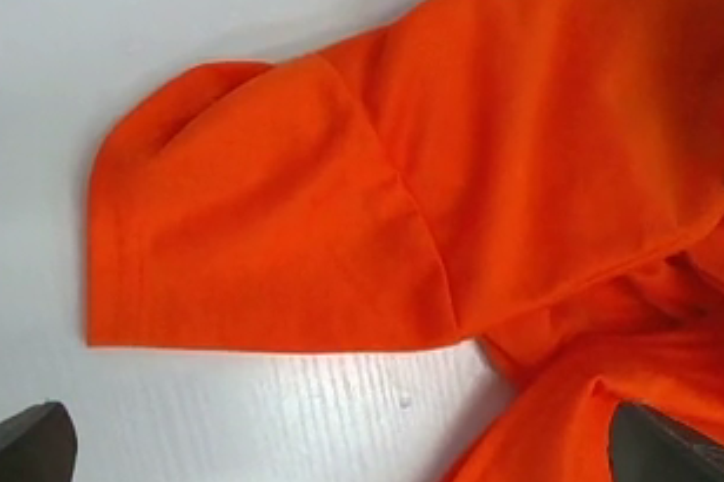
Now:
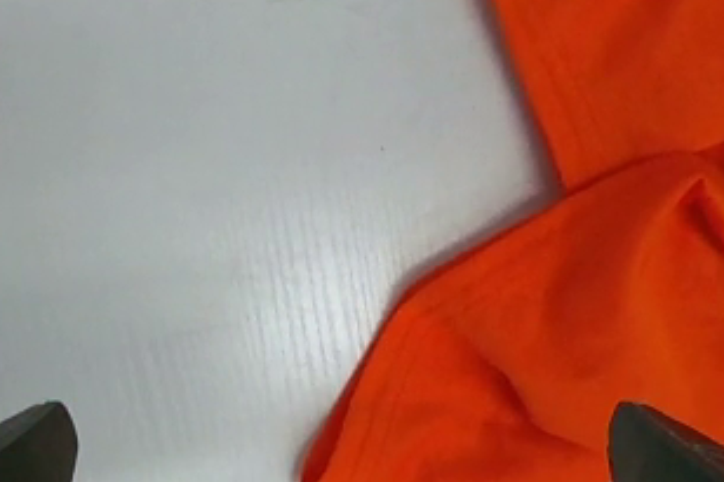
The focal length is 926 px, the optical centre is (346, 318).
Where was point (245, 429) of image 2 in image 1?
[262, 456]
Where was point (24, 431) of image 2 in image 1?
on the gripper
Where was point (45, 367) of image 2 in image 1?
[77, 402]
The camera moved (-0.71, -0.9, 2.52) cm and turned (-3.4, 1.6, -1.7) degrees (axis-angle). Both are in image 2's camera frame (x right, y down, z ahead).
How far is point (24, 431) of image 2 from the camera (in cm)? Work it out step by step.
Same point in image 1: it moves with the camera, so can't triangulate
Estimated depth ≈ 13.0 cm
